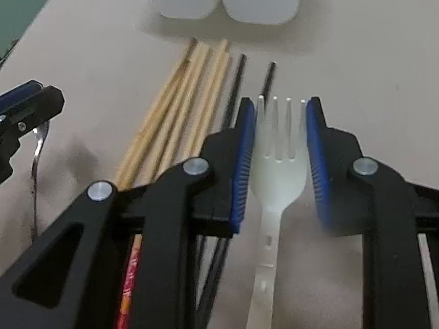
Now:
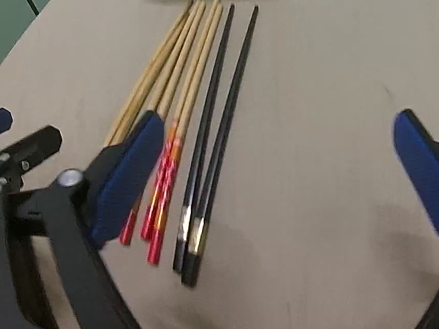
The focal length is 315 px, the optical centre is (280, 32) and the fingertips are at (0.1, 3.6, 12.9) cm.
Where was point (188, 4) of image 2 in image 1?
[189, 47]
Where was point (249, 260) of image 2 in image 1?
out of view
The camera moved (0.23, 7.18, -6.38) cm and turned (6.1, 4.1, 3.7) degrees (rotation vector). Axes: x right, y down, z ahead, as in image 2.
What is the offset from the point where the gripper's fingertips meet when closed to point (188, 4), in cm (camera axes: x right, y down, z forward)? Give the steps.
In image 1: (189, 47)
Lens distortion: small
With the camera's turn undone = (189, 47) rotated by (-6.1, -4.1, -3.7) degrees = (165, 89)
Disparity in y = 89 - 4 = 85 px
Pixels from centre = 89 - 32 = 57 px
Depth = (focal length · move down - pixels from centre · move ahead) / disparity = (315 · 7.18 - 57 · (-6.38)) / 85 = (2261.7 - (-363.66)) / 85 = 2625.36 / 85 = 30.9 cm
Right of the camera ≈ -9.3 cm
Down from the camera ≈ -2.8 cm
Offset = (right, down, depth) - fingertips = (-9.3, -2.8, 30.9) - (0.1, 3.6, 12.9) = (-9.4, -6.4, 18.0) cm
Between the fingers? no
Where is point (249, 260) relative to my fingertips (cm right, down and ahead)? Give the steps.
In image 1: out of view, so can't triangulate
Depth by eye ≈ 13.1 cm
Right of the camera ≈ -1.6 cm
Down from the camera ≈ 11.9 cm
Offset = (right, down, depth) - fingertips = (-1.6, 11.9, 13.1) - (0.1, 3.6, 12.9) = (-1.7, 8.3, 0.2) cm
Between the fingers? no
